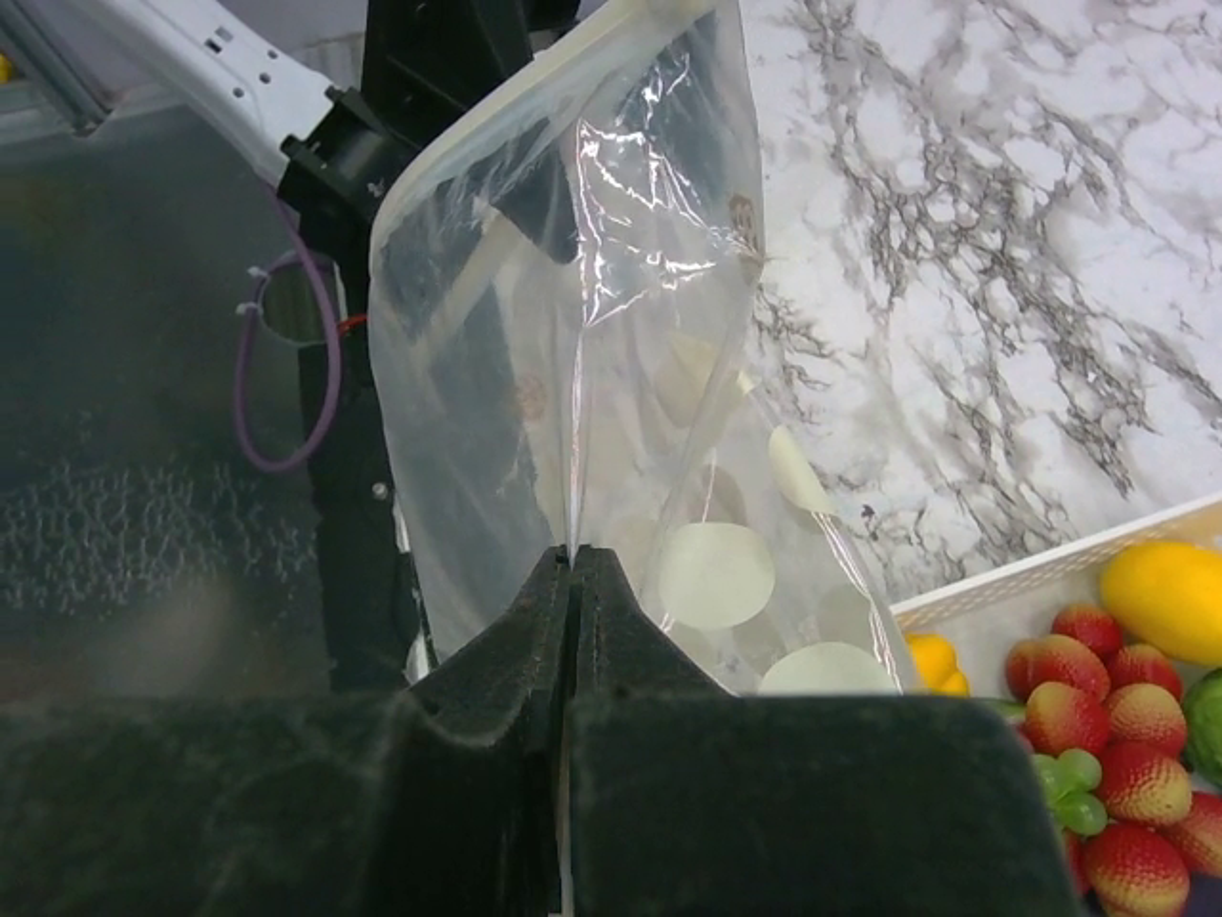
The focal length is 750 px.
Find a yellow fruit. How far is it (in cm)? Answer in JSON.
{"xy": [1159, 587], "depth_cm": 40.3}
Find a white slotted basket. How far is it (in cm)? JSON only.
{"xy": [1003, 606], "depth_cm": 46.5}
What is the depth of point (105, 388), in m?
0.567
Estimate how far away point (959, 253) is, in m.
0.575
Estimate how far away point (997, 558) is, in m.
0.481
